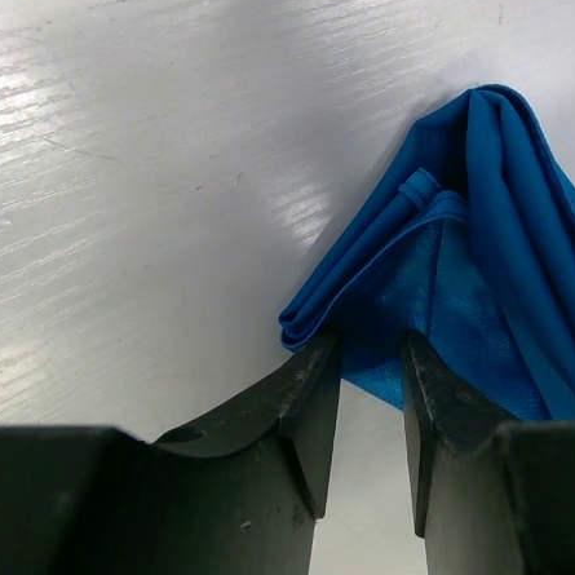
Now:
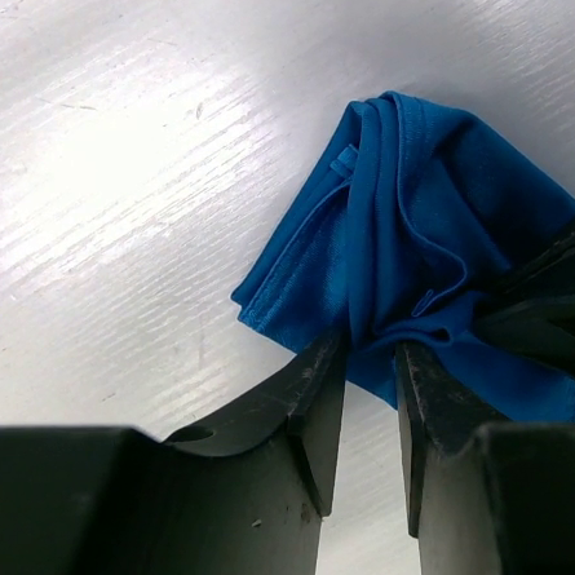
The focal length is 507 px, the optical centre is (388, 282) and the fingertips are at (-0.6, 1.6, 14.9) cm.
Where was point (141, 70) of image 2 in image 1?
[184, 125]
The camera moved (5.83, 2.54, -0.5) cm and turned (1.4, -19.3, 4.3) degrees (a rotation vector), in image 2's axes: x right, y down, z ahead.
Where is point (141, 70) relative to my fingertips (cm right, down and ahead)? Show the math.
In image 1: (184, 125)
Lens distortion: small
Without the rotation = (184, 125) rotated by (-1.4, 19.3, -4.3) degrees = (356, 158)
Shift in x = 356 - 141 = 215 px
Pixels from centre = 356 - 388 = -32 px
Depth = (focal length * move right - pixels from centre * move ahead) / shift = (507 * 5.83 - (-32) * (-0.5)) / 215 = (2955.81 - 16) / 215 = 2939.81 / 215 = 13.7 cm
Right of the camera = (x - centre x) * depth / focal length = (141 - 388) * 13.7 / 507 = -6.7 cm
Down from the camera = (y - centre y) * depth / focal length = (70 - 282) * 13.7 / 507 = -5.7 cm
Offset = (right, down, depth) - fingertips = (-6.7, -5.7, 13.7) - (-0.6, 1.6, 14.9) = (-6.1, -7.3, -1.2) cm
Is that point where the fingertips would close? no
